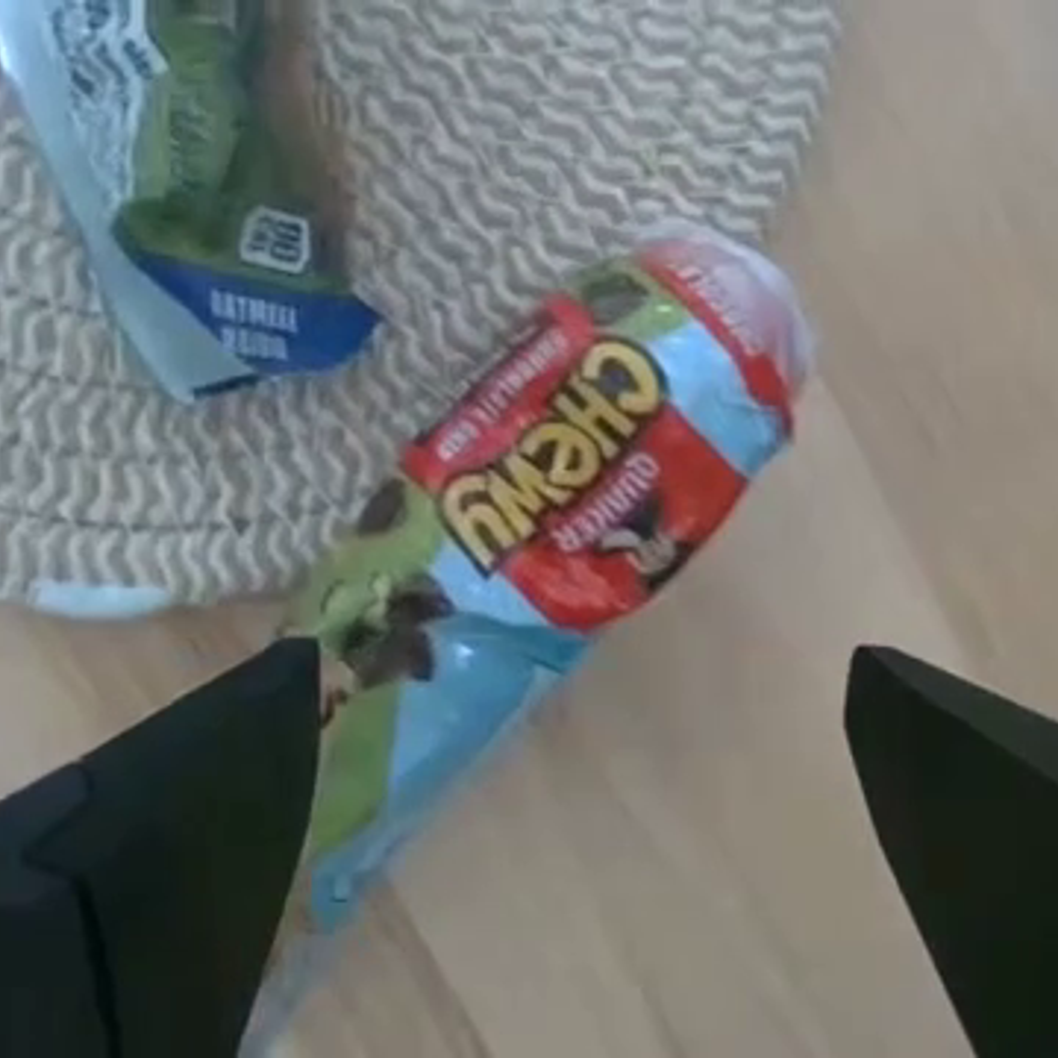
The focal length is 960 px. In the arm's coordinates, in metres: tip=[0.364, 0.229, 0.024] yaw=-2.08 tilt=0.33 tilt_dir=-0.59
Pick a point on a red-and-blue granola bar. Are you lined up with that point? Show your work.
Red-and-blue granola bar: at (559, 501)
Spot straight below the gripper: (570, 659)
Offset right in the image ≈ -0.004 m
Offset up in the image ≈ 0.022 m
Image right, in the arm's axes = (cos(yaw), sin(yaw)) = (cos(-2.08), sin(-2.08)) = (-0.487, -0.873)
Image up, in the arm's axes = (-sin(yaw), cos(yaw)) = (0.873, -0.487)
Move = offset right * image right + offset up * image up = -0.004 * (-0.487, -0.873) + 0.022 * (0.873, -0.487) = (0.021, -0.007) m
New position = tip + move = (0.364, 0.229) + (0.021, -0.007) = (0.385, 0.222) m
Distance to move = sqrt(0.021^2 + (-0.007)^2) = 0.022 m
Lined up (within 0.02 m)? 0.022 >= 0.02, so no
